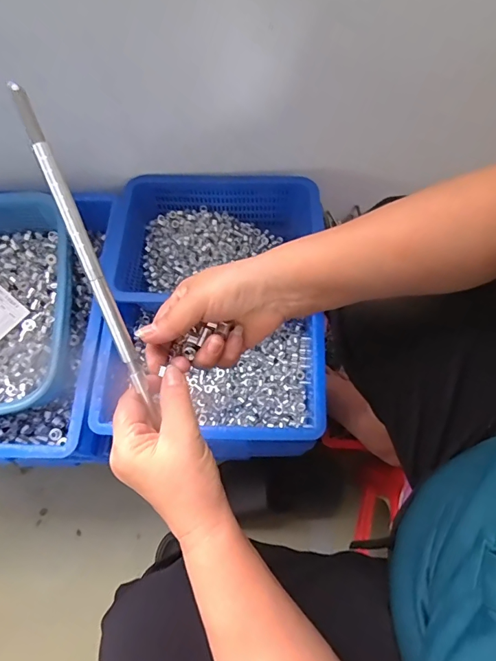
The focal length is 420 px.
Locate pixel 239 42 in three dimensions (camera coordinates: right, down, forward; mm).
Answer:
(-11, -355, 519)

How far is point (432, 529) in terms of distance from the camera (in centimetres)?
36.5

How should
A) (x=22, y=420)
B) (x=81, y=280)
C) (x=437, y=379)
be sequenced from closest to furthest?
(x=437, y=379) → (x=22, y=420) → (x=81, y=280)

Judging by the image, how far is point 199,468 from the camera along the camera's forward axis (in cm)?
29.8

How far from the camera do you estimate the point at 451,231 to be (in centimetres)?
30.7

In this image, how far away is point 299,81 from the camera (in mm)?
577

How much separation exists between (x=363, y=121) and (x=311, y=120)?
0.081 meters

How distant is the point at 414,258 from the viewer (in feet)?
1.064

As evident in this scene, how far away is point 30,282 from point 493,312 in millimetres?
631

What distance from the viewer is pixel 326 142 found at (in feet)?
2.258

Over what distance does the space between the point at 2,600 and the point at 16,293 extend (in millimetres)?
536

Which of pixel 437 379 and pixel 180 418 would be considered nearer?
pixel 180 418

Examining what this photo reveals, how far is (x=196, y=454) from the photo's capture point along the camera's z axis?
30.1 cm

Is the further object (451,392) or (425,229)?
(451,392)

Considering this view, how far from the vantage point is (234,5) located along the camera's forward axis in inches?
18.55

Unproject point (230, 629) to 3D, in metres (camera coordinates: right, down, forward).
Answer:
(-0.012, 0.198, 0.278)

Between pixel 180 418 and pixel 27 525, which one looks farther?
pixel 27 525

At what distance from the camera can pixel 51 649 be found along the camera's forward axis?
701mm

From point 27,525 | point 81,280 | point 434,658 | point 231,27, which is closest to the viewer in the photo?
point 434,658

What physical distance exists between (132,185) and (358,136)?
372mm

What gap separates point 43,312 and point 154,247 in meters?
0.197

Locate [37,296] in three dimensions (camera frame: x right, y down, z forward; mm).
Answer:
(-321, -52, 641)

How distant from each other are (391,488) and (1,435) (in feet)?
1.955
